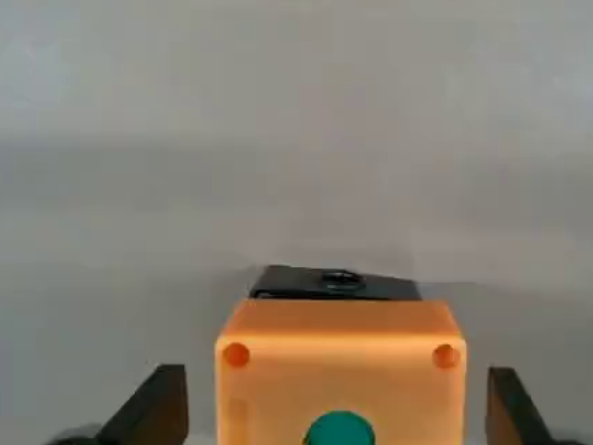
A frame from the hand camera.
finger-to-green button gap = 2.1 centimetres
